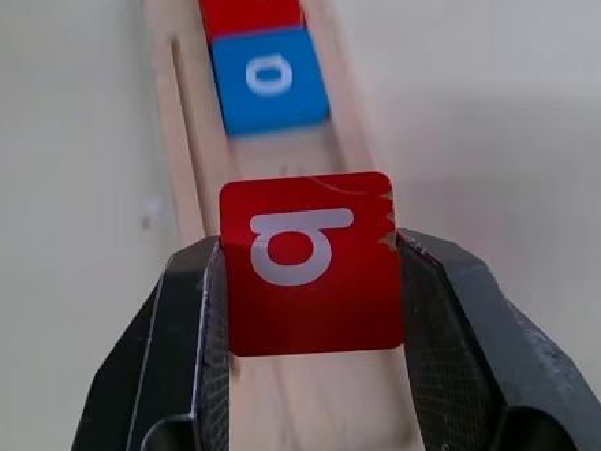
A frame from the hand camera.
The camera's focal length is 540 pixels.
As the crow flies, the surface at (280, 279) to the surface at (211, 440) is 4cm.
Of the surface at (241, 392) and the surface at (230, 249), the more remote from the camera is the surface at (241, 392).
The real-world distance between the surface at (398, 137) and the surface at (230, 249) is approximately 8cm.
